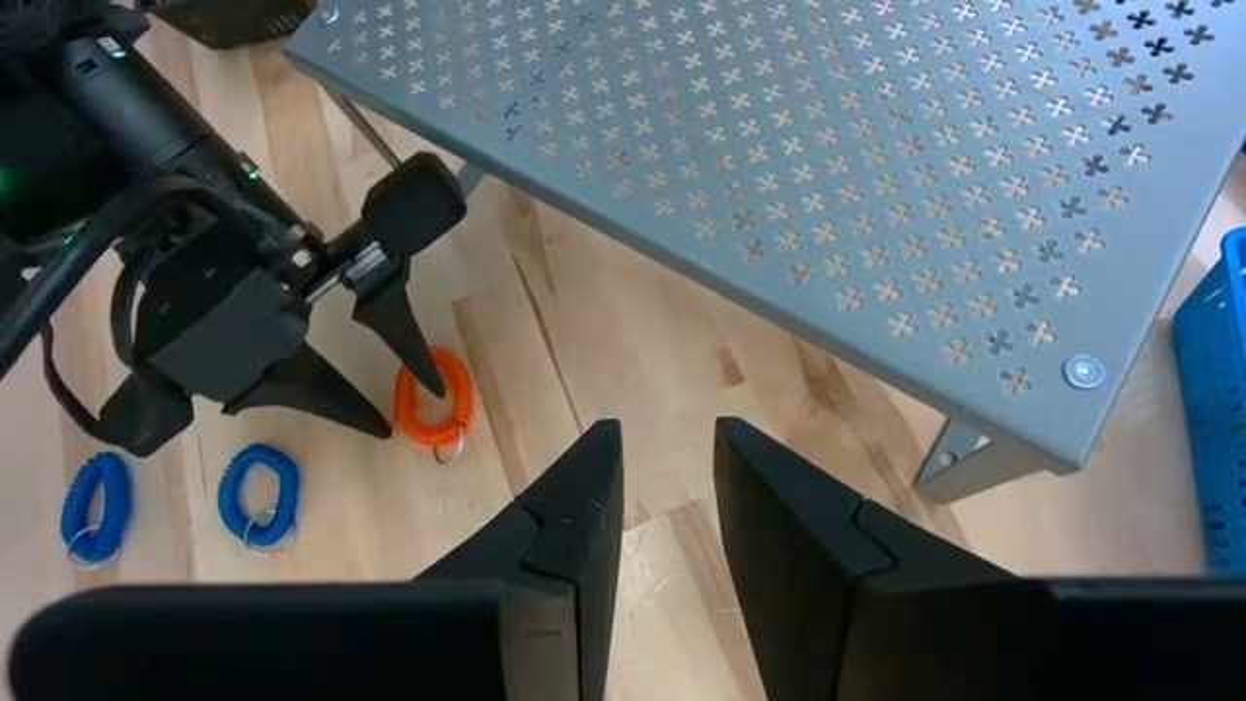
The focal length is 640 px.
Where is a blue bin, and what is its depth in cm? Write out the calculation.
Position in the image: (1209, 322)
Endpoints: (1209, 273), (1209, 561)
Span in the image = 561 - 273 = 288 px
Actual span: about 12.5 cm
Distance = focal length * actual span / span in the image = 640 * 12.5 / 288 = 27.8 cm
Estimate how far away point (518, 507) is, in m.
0.074
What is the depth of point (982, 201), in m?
0.194
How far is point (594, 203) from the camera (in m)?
0.215
